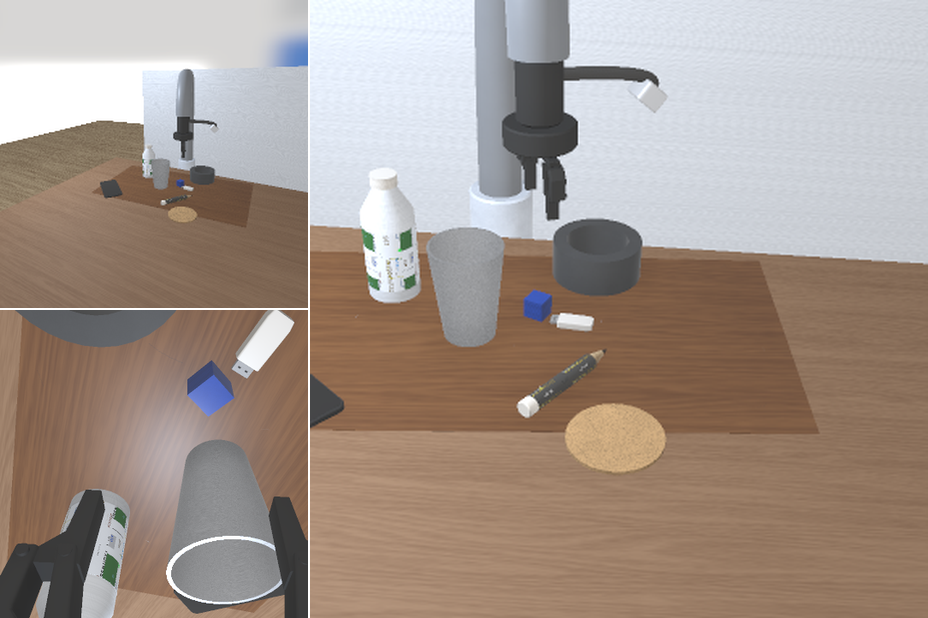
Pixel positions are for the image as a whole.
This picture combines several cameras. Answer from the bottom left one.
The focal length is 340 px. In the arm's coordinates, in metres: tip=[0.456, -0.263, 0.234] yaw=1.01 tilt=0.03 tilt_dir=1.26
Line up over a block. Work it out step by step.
Block: at (210, 389)
Where the gripper would land: (186, 369)
Gap right in the image ≈ 0.017 m
Gap up in the image ≈ -0.004 m
Image right, in the arm's axes = (cos(yaw), sin(yaw)) = (cos(1.01), sin(1.01)) = (0.532, 0.847)
Image up, in the arm's axes = (-sin(yaw), cos(yaw)) = (-0.847, 0.532)
Move = gap right * image right + gap up * image up = 0.017 * (0.532, 0.847) + (-0.004) * (-0.847, 0.532) = (0.012, 0.012) m
Target = tip + move = (0.456, -0.263) + (0.012, 0.012) = (0.468, -0.251) m
Distance to move = sqrt(0.012^2 + 0.012^2) = 0.017 m
Lined up before moving (within 0.02 m)? 0.017 < 0.02, so yes
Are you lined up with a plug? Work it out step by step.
Plug: at (262, 341)
Where the gripper would land: (186, 369)
Gap right in the image ≈ 0.051 m
Gap up in the image ≈ 0.025 m
Image right, in the arm's axes = (cos(yaw), sin(yaw)) = (cos(1.01), sin(1.01)) = (0.532, 0.847)
Image up, in the arm's axes = (-sin(yaw), cos(yaw)) = (-0.847, 0.532)
Move = gap right * image right + gap up * image up = 0.051 * (0.532, 0.847) + 0.025 * (-0.847, 0.532) = (0.006, 0.056) m
Target = tip + move = (0.456, -0.263) + (0.006, 0.056) = (0.462, -0.207) m
Distance to move = sqrt(0.006^2 + 0.056^2) = 0.056 m
Lined up (within 0.02 m)? 0.056 >= 0.02, so no
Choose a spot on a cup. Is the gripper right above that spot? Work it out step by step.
Cup: at (219, 514)
Where the gripper would land: (186, 369)
Gap right in the image ≈ 0.022 m
Gap up in the image ≈ -0.054 m
Image right, in the arm's axes = (cos(yaw), sin(yaw)) = (cos(1.01), sin(1.01)) = (0.532, 0.847)
Image up, in the arm's axes = (-sin(yaw), cos(yaw)) = (-0.847, 0.532)
Move = gap right * image right + gap up * image up = 0.022 * (0.532, 0.847) + (-0.054) * (-0.847, 0.532) = (0.057, -0.010) m
Target = tip + move = (0.456, -0.263) + (0.057, -0.010) = (0.513, -0.273) m
Distance to move = sqrt(0.057^2 + (-0.010)^2) = 0.058 m
Lined up (within 0.02 m)? 0.058 >= 0.02, so no
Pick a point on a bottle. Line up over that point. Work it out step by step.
Bottle: at (102, 558)
Where the gripper would land: (186, 369)
Gap right in the image ≈ -0.066 m
Gap up in the image ≈ -0.134 m
Image right, in the arm's axes = (cos(yaw), sin(yaw)) = (cos(1.01), sin(1.01)) = (0.532, 0.847)
Image up, in the arm's axes = (-sin(yaw), cos(yaw)) = (-0.847, 0.532)
Move = gap right * image right + gap up * image up = -0.066 * (0.532, 0.847) + (-0.134) * (-0.847, 0.532) = (0.078, -0.127) m
Target = tip + move = (0.456, -0.263) + (0.078, -0.127) = (0.534, -0.390) m
Distance to move = sqrt(0.078^2 + (-0.127)^2) = 0.149 m
Lined up before moving (within 0.02 m)? 0.149 >= 0.02, so no
